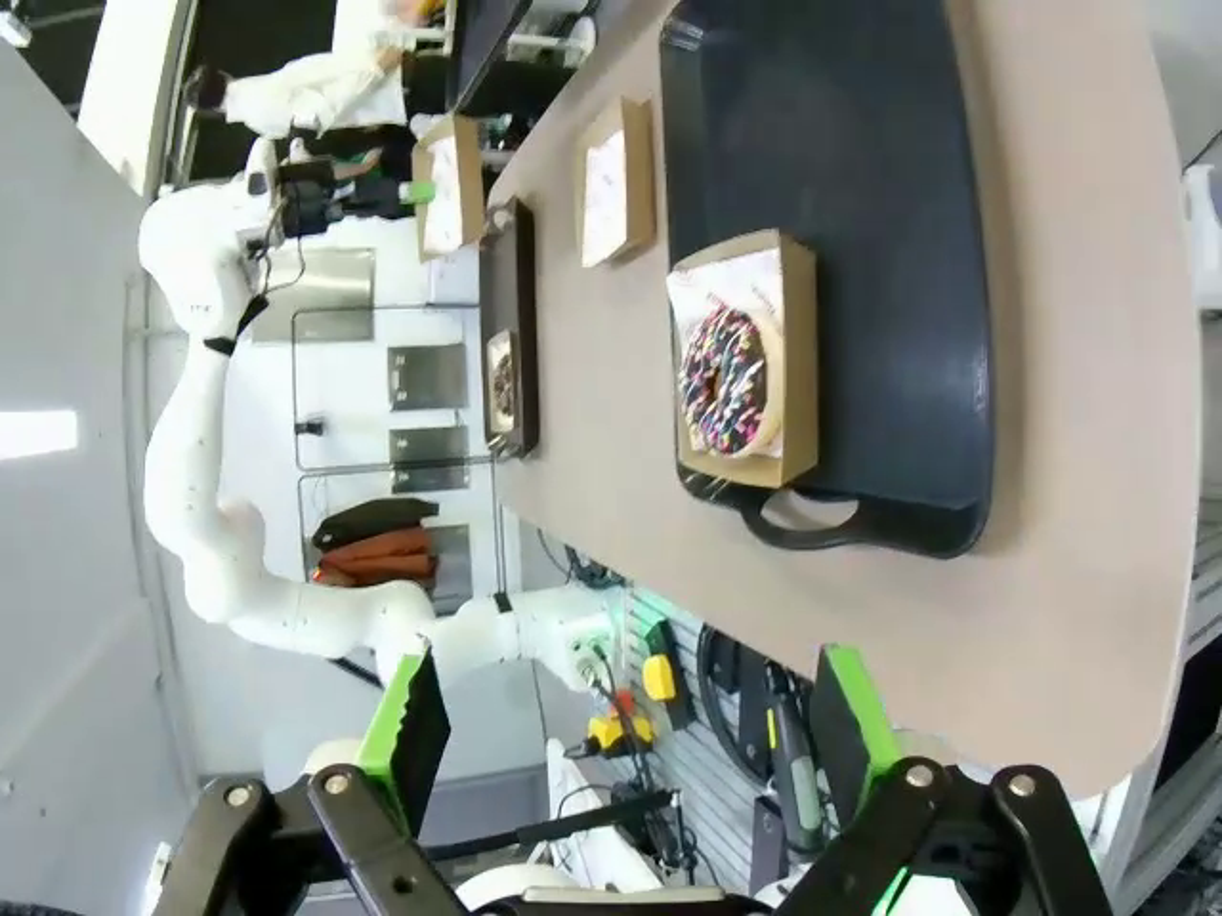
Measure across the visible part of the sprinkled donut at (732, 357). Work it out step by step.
Actual span ≈ 9.0 cm
Edge pixels: (727, 455), (731, 310)
Span in the image = sqrt((731 - 727)^2 + (455 - 310)^2) = 145 px
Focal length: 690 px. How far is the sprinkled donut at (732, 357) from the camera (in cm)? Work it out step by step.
Depth = focal length * actual span / span in the image = 690 * 9.0 / 145 = 42.8 cm
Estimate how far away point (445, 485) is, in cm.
432.9
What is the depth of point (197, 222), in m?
0.616
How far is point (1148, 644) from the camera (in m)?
0.211
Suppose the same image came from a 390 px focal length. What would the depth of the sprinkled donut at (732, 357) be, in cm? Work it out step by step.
Depth = focal length * actual span / span in the image = 390 * 9.0 / 145 = 24.2 cm
